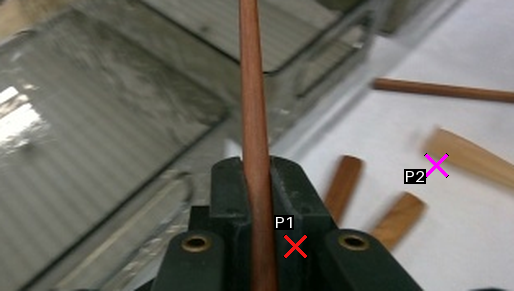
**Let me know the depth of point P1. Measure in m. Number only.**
0.075

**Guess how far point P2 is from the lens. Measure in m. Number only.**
0.255

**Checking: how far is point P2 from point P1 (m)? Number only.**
0.213

